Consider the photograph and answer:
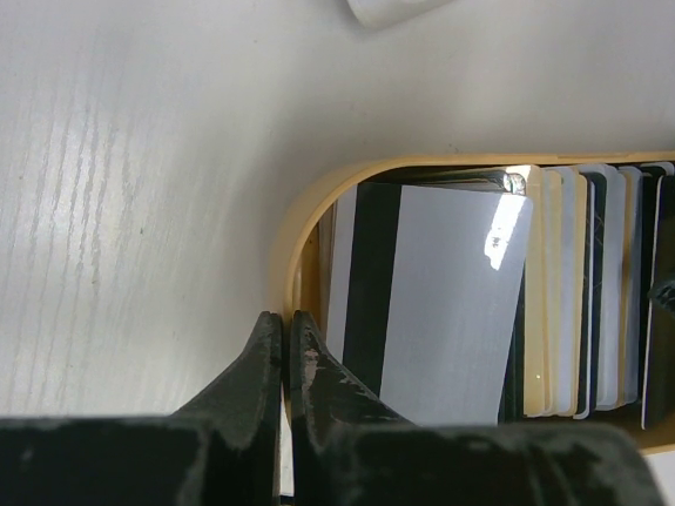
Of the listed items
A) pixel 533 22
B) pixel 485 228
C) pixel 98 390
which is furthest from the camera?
pixel 533 22

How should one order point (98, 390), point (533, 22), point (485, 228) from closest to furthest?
point (485, 228)
point (98, 390)
point (533, 22)

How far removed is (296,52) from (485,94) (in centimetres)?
7.2

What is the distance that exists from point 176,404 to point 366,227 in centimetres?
9.5

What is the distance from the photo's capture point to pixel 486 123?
0.194m

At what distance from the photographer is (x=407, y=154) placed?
0.616 feet

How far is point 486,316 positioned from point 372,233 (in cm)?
4.1

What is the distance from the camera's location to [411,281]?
0.151 metres

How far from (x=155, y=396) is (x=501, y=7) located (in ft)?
0.614

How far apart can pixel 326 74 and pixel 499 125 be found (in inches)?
2.70

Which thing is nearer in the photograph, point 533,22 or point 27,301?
point 27,301

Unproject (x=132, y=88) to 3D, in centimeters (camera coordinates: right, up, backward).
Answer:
(-6.6, 5.3, -15.9)

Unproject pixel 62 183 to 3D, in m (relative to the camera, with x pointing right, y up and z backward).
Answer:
(-0.089, 0.022, -0.157)

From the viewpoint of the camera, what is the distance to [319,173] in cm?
18.0

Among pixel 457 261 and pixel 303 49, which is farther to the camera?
pixel 303 49

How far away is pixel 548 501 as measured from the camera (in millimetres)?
31

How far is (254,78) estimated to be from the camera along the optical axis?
6.65 inches

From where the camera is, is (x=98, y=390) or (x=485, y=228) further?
(x=98, y=390)

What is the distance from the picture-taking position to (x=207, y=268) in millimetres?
173

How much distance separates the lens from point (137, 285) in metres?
0.168

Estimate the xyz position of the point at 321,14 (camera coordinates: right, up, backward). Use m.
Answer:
(-0.006, 0.080, -0.172)

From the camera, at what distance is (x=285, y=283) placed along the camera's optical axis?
0.440 feet

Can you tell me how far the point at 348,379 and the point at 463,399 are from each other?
75mm
